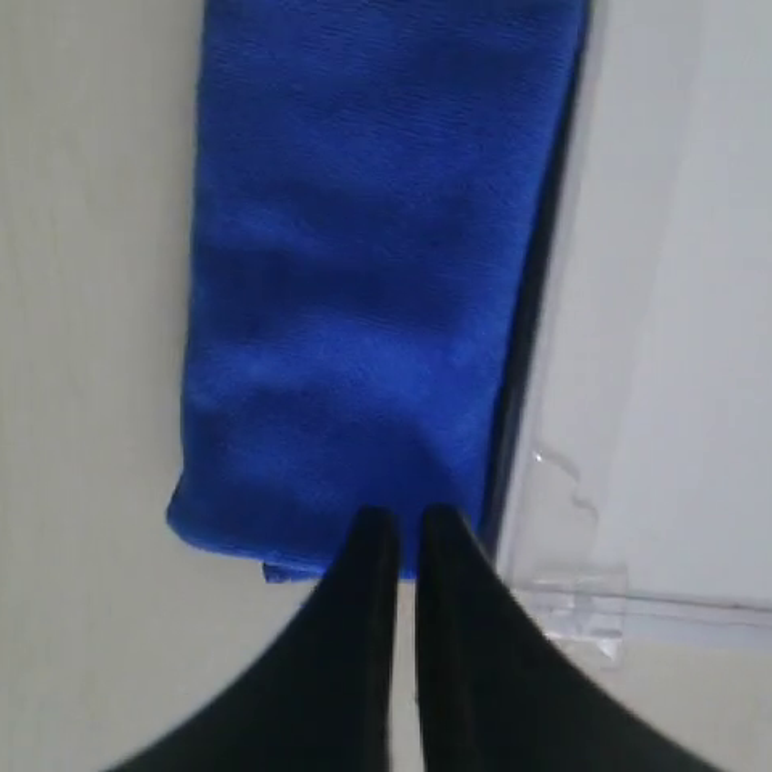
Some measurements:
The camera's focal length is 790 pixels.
Q1. To line the hand up with the blue cloth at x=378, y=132, how far left or right, and how far up or down, in inches? No need to be exact.
A1. Left 0 inches / up 2 inches.

Q2. Measure the sideways offset of the whiteboard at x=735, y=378 from the jaws. (Unit: inches) No need to be exact.
A2. Right 4 inches.

Q3. depth from camera for the whiteboard
(Unit: inches) No need to be exact.
A3. 9 inches.

